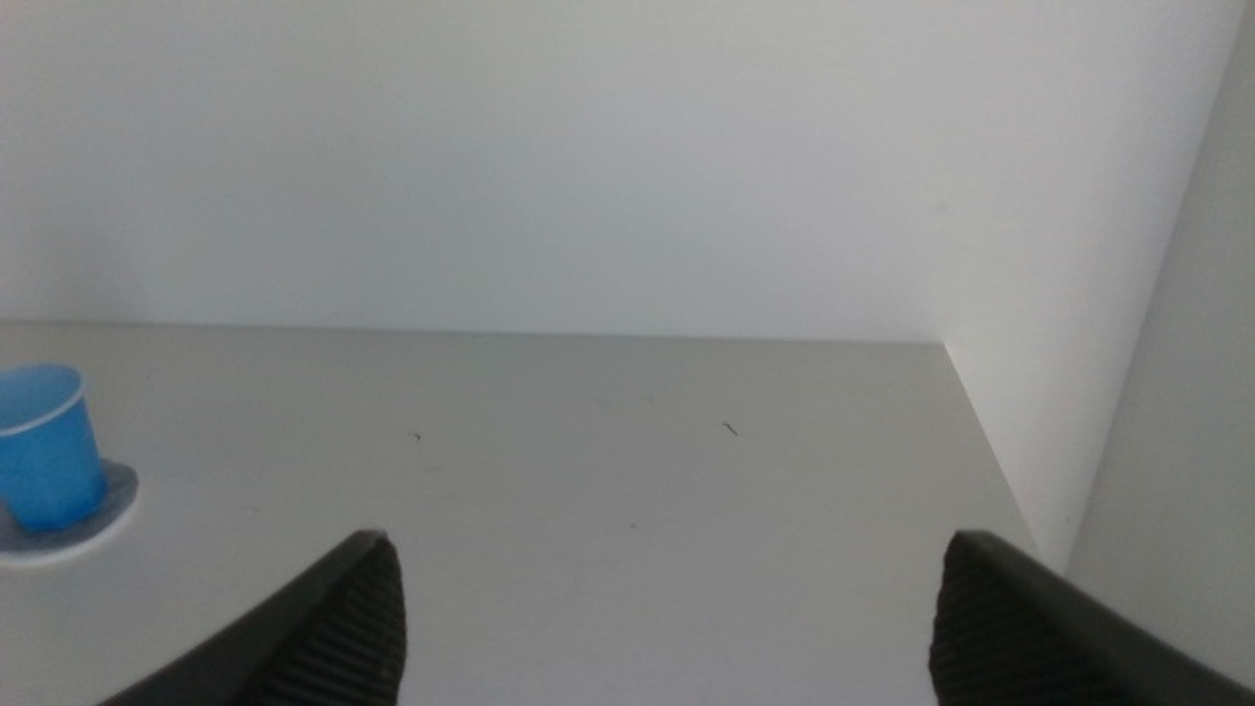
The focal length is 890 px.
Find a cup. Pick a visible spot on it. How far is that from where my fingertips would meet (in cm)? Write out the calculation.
Where the fingertips would meet: pixel (677, 587), depth ≈ 11.9 cm
Cup: pixel (48, 450), depth ≈ 46.7 cm
Forward = object depth - fingertip depth = 46.7 - 11.9 = 34.8 cm
Right of the fingertips ≈ -31.1 cm
Down from the fingertips ≈ 2.0 cm
Total distance = √(forward² + right² + down²) = √(34.8² + (-31.1)² + 2.0²) = 46.7 cm
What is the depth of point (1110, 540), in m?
0.722
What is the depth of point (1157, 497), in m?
0.656
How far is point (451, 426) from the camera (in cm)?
60.3
